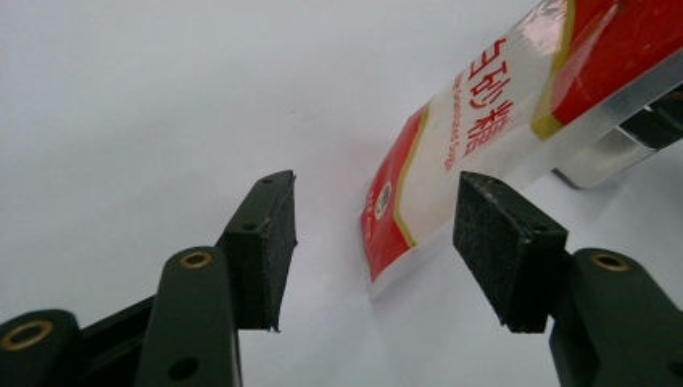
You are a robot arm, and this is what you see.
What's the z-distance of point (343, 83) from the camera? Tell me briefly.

Looking through the camera, point (343, 83) is about 11.2 inches away.

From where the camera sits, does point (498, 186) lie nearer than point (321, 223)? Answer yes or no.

yes

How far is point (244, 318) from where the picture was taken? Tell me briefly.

Point (244, 318) sits 3.1 inches from the camera.

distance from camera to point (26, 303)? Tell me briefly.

From the lens, point (26, 303) is about 6.0 inches away.

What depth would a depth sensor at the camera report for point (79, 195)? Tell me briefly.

The camera sees point (79, 195) at a depth of 7.1 inches.

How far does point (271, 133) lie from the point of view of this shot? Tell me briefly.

The estimated depth of point (271, 133) from the camera is 9.3 inches.

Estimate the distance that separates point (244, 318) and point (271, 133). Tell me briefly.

Straight-line distance, point (244, 318) to point (271, 133): 6.8 inches.

